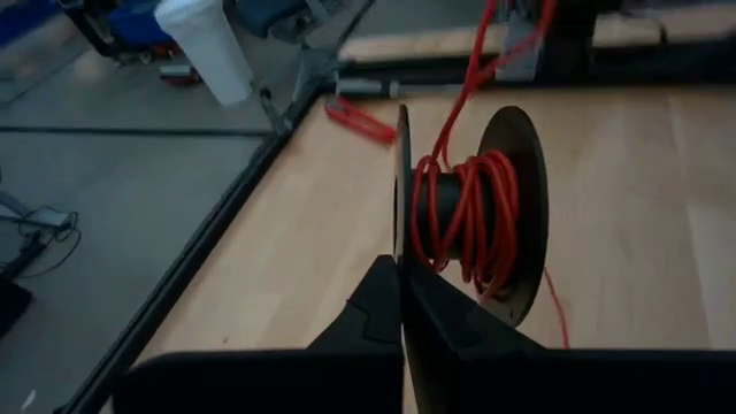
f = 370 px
(1) Tell me if the point at (x=99, y=257) is farther away than the point at (x=435, y=135).
(A) Yes
(B) No
Solution: (A) Yes
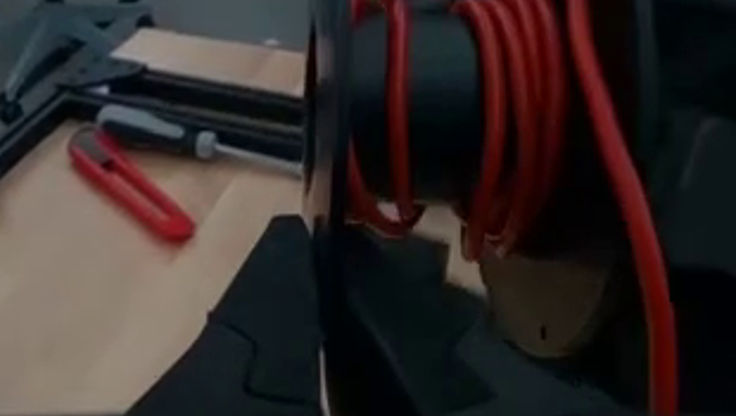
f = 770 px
(2) Tell me if the spool at (x=573, y=288) is farther away than the point at (x=286, y=141).
(A) No
(B) Yes
Solution: (A) No
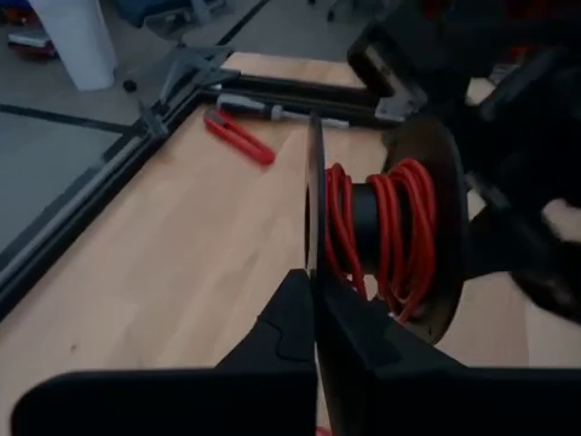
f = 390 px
(3) Tell me if the point at (x=91, y=80) is farther away than the black spool at (x=384, y=236).
(A) No
(B) Yes
Solution: (B) Yes
